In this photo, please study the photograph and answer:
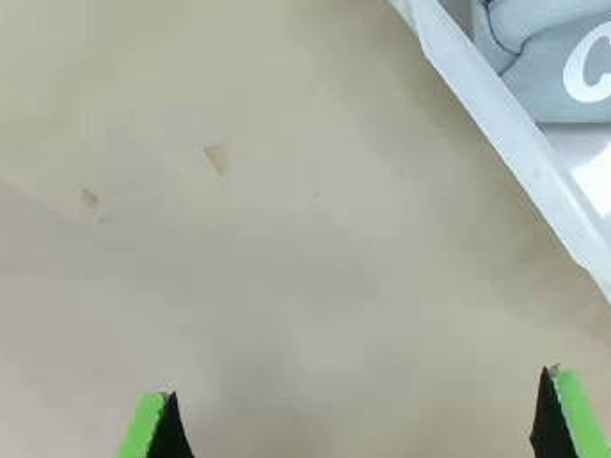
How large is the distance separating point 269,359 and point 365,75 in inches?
4.68

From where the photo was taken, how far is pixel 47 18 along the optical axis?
0.936 ft

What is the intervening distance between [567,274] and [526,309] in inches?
0.81

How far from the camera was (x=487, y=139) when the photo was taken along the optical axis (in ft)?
0.785

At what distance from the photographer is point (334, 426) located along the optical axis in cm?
24.2

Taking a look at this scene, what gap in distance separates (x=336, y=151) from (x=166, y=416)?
0.479 ft

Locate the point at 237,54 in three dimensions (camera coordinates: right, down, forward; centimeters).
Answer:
(-2.9, -7.4, 26.3)

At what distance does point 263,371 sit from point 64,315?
93 millimetres

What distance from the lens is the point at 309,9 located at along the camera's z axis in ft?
0.849

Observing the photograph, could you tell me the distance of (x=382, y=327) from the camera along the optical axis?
0.793 ft

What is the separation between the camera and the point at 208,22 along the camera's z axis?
267 mm

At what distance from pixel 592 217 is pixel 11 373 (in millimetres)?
249

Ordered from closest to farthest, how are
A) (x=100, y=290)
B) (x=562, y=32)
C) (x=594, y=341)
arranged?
1. (x=562, y=32)
2. (x=594, y=341)
3. (x=100, y=290)

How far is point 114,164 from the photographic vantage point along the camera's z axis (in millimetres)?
270

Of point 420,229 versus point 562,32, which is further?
point 420,229

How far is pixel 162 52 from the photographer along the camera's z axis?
0.270m

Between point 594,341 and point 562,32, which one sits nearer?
point 562,32

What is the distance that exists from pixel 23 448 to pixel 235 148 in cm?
16.9

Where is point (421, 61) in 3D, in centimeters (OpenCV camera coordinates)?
(4.6, -6.7, 24.7)

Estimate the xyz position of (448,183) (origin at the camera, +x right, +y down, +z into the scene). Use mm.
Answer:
(55, -17, 241)

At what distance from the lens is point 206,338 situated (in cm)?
25.5

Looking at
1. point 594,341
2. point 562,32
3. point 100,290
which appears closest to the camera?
point 562,32

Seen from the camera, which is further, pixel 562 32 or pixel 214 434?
pixel 214 434
